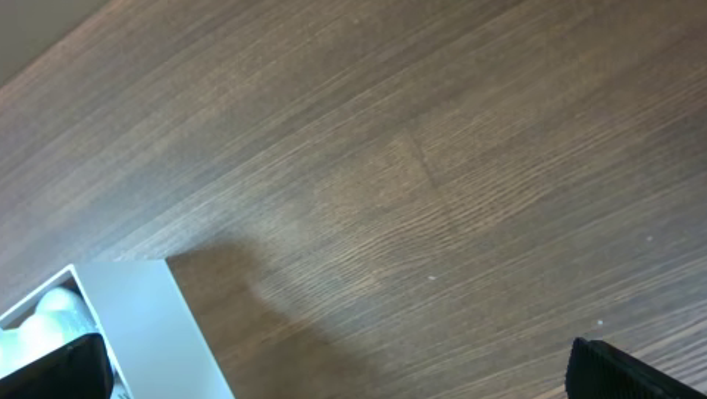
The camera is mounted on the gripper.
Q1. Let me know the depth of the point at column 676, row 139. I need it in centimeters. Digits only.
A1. 33.2

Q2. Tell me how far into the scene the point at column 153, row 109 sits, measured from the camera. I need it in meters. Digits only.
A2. 0.455

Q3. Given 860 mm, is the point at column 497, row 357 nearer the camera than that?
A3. Yes

